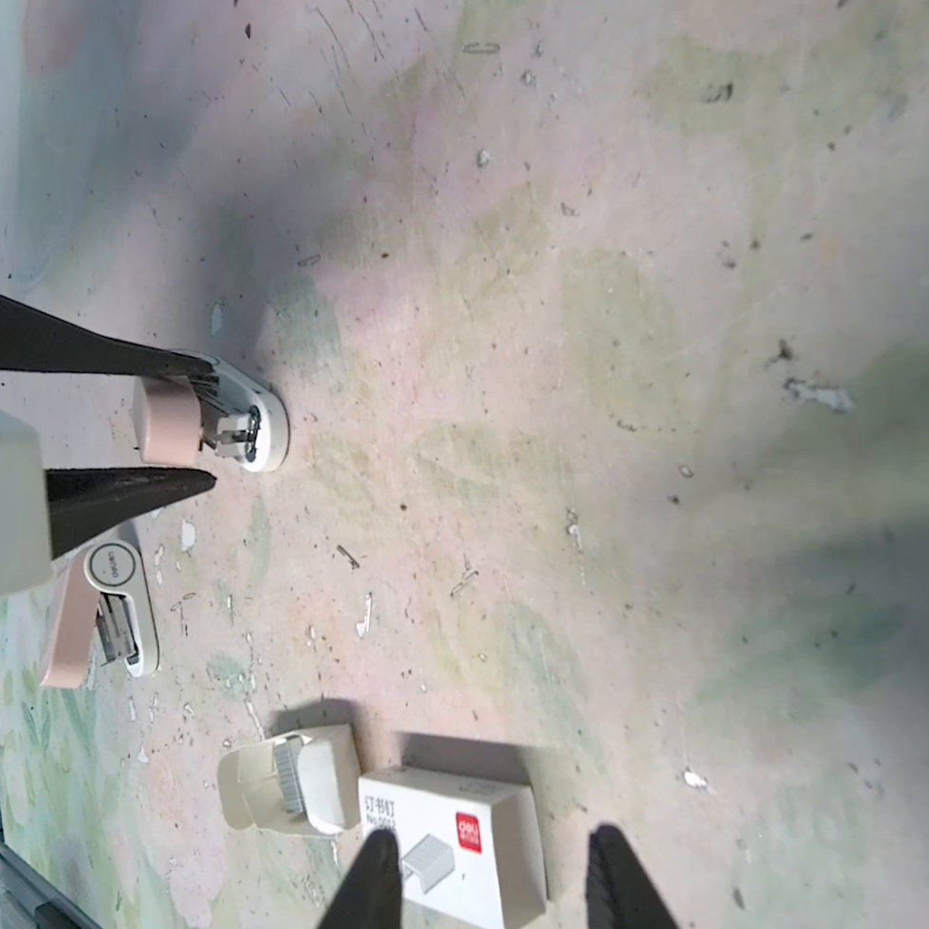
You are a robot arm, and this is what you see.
[request] The gripper tips — how far from the box seen at 284,779? (in millimetres)
[reply] 163 mm.
[request] How far is it from the fingertips to the smaller-looking stapler seen at 102,614? (in millimetres)
[reply] 296 mm.
